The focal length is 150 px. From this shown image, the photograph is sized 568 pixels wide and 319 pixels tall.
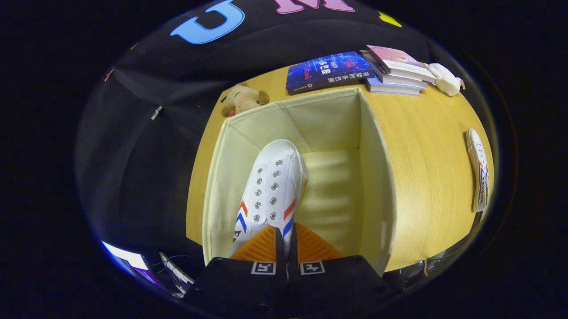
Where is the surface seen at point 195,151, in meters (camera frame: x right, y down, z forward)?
(-0.627, -0.107, 0.845)

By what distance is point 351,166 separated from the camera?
26.8cm

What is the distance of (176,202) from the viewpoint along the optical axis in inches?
26.63

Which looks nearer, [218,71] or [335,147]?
[335,147]

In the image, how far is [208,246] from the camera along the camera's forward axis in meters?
0.139

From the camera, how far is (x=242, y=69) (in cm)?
56.2

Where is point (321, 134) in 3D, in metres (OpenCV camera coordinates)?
(0.056, -0.059, 0.235)

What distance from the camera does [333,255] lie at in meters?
0.079

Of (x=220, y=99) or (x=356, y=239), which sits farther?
(x=220, y=99)

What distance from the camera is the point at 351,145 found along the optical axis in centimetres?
26.2

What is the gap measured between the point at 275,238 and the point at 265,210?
4.0 cm

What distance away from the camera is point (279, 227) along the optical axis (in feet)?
0.411

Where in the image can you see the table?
(426, 177)

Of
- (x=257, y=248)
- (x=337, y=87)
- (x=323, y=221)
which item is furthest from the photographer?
(x=337, y=87)

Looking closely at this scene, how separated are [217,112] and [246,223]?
0.661 m

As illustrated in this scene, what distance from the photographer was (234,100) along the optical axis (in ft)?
1.412

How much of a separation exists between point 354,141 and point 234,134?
0.210 m

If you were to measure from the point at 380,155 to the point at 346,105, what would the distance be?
8.6cm
